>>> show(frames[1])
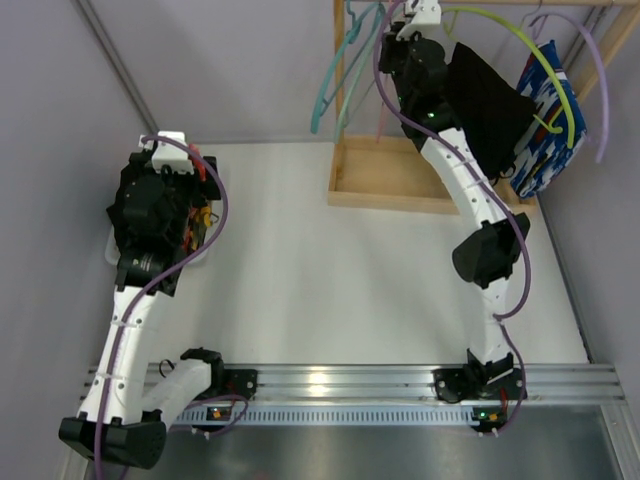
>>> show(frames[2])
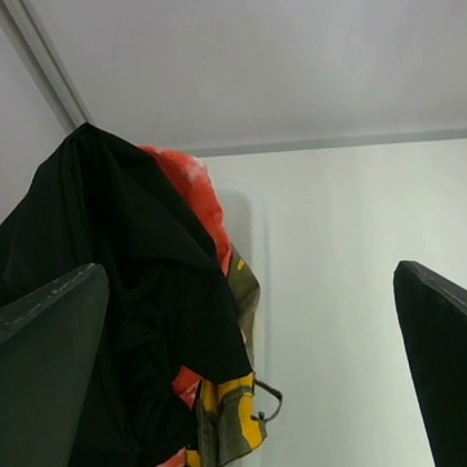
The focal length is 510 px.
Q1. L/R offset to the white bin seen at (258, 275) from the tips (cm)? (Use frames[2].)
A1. right 0.9 cm

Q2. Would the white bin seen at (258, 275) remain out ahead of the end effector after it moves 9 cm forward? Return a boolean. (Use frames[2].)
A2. true

